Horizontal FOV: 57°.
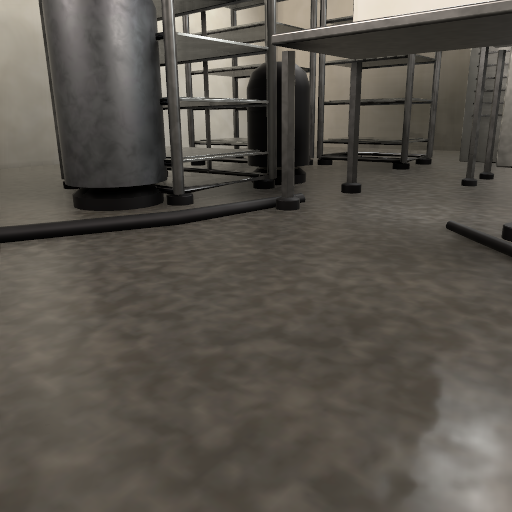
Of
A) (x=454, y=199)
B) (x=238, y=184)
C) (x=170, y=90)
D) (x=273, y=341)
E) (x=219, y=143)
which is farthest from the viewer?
(x=219, y=143)

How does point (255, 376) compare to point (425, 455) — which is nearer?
point (425, 455)

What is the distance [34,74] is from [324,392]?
13.264ft

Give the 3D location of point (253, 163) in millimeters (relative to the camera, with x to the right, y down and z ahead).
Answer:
(-14, -522, 2635)

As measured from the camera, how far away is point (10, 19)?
3.593 meters

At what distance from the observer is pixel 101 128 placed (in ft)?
5.969

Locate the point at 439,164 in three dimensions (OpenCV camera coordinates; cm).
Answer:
(141.5, -70.6, 360.2)

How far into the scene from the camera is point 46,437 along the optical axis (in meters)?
0.553

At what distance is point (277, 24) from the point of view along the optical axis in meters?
3.149

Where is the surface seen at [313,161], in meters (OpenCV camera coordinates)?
(0.492, -0.808, 3.994)

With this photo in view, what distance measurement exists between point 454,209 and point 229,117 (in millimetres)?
4177

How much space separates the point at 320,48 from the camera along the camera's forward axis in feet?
6.032

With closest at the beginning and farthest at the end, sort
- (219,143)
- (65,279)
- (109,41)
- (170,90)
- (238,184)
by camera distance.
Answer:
(65,279), (109,41), (170,90), (238,184), (219,143)

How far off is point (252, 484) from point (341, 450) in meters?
0.111

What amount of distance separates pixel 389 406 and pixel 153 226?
1185mm

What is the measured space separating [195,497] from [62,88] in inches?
69.32

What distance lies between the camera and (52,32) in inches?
69.69

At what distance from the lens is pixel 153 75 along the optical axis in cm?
190.4

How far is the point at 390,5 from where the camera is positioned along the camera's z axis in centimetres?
166.6

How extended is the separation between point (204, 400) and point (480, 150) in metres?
3.720

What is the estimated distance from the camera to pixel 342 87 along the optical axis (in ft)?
18.474

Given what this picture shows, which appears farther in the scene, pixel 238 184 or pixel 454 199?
pixel 238 184

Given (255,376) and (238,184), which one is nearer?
(255,376)
